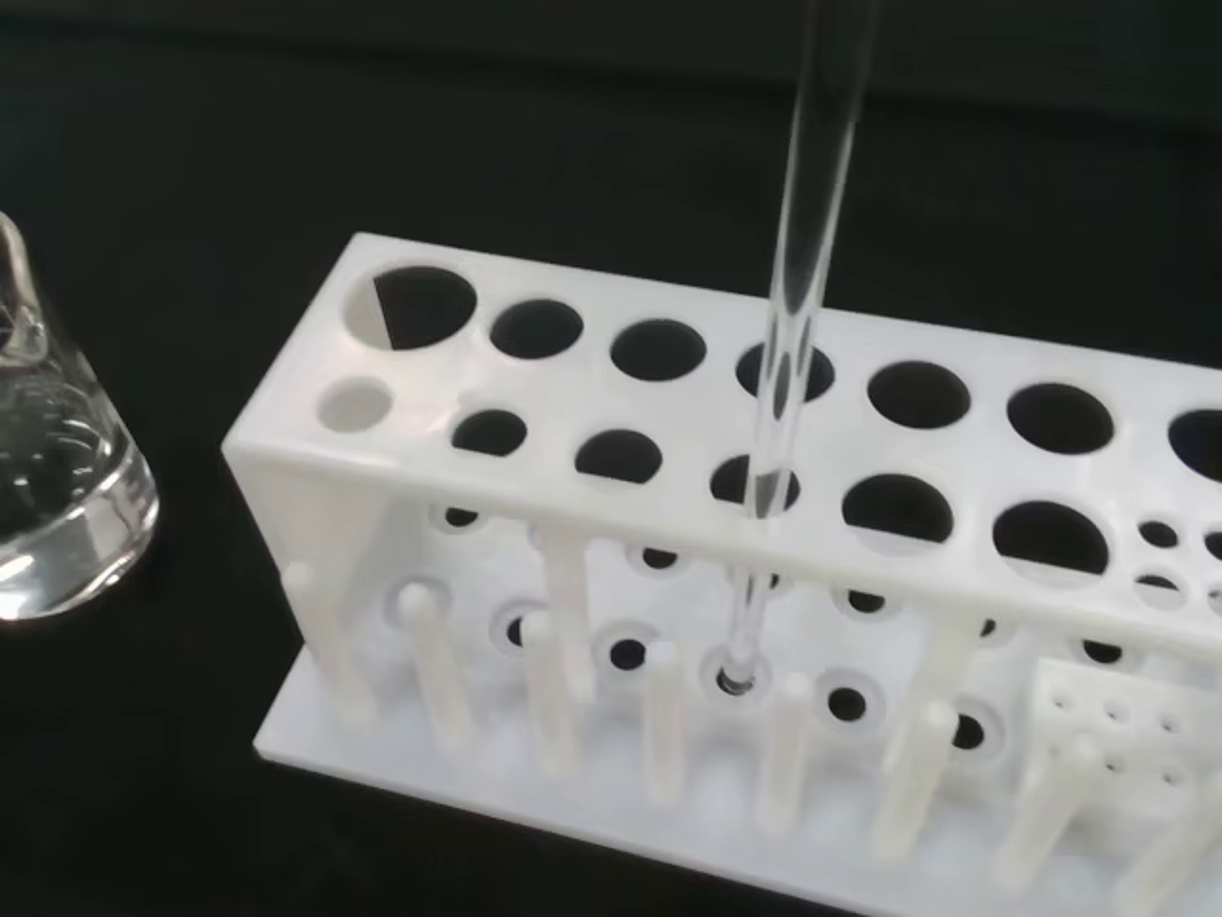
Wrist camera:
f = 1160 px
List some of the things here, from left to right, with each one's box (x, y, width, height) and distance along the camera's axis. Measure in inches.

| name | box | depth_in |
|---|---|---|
| clear glass flask | [0, 214, 158, 407] | 12.2 |
| white test tube rack | [225, 235, 997, 682] | 8.8 |

